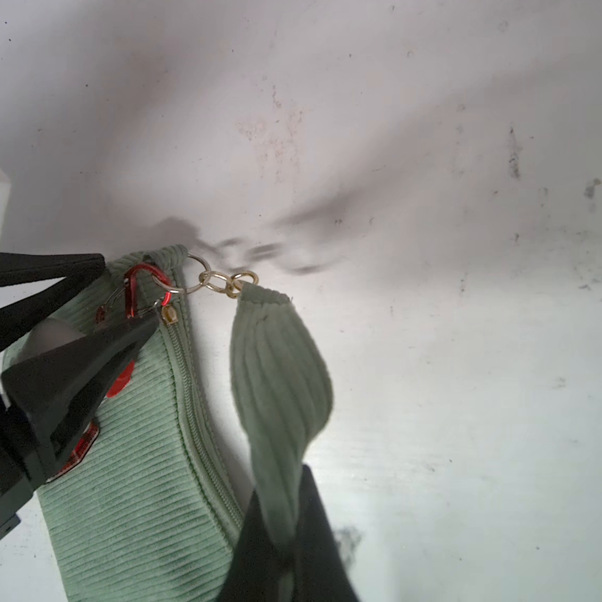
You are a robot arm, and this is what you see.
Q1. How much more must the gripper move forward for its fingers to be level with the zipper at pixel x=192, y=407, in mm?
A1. I'd say 92 mm.

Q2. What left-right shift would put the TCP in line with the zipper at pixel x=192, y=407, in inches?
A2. Maybe 2 in left.

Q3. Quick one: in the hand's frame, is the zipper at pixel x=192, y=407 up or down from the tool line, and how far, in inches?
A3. Move the gripper 3 in down.

